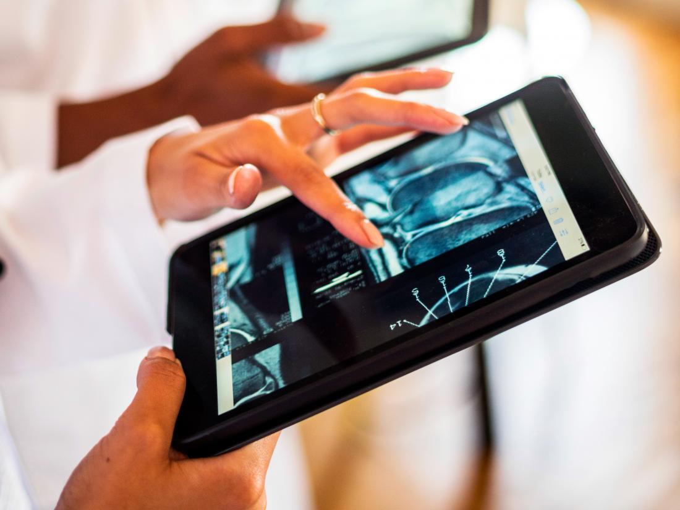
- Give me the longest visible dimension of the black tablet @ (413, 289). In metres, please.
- Roughly 0.195 m.
